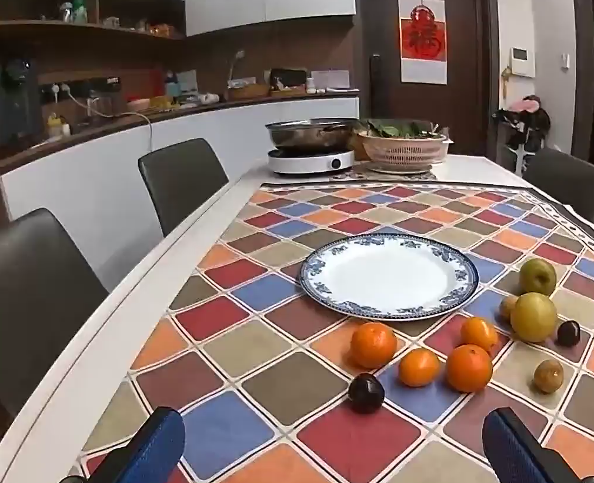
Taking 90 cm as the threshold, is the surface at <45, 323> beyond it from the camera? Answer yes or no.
no
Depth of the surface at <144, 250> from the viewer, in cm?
About 139.2 cm from the camera.
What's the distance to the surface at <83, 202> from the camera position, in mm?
About 1041 mm.
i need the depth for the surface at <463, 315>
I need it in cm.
It's roughly 35.1 cm from the lens.
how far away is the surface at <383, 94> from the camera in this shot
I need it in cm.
238.7 cm.
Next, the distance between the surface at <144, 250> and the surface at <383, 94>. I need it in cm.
roughly 190.0 cm
